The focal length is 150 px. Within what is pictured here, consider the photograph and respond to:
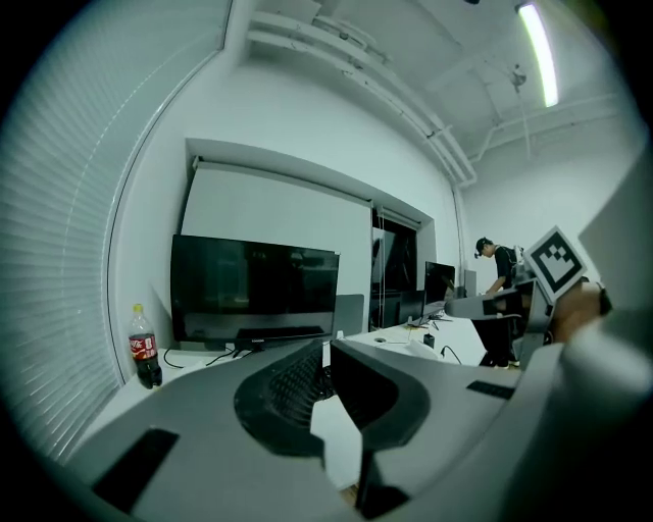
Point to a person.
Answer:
(502, 267)

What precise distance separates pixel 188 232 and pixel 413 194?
1.878 m

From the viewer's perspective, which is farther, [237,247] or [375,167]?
[375,167]

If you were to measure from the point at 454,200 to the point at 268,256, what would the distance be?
305.9 cm

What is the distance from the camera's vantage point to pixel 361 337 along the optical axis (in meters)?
0.831

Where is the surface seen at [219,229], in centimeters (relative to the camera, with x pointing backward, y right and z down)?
(-74.6, -58.4, -18.0)

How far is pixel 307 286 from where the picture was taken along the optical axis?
591 millimetres

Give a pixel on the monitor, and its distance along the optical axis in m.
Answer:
[253,289], 0.508 m

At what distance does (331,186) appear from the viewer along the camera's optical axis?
108.0 centimetres

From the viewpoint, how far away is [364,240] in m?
1.197

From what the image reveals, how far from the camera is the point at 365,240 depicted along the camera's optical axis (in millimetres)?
1204

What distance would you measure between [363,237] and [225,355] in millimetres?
1149

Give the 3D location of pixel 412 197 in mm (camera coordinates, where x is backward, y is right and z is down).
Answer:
(-1365, 873, -656)

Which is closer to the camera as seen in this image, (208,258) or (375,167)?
(208,258)

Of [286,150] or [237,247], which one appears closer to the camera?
[237,247]

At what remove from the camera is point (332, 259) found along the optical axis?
634 millimetres

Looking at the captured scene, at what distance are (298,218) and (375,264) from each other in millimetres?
834

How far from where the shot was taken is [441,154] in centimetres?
160.9

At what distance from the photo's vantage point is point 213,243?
451 mm
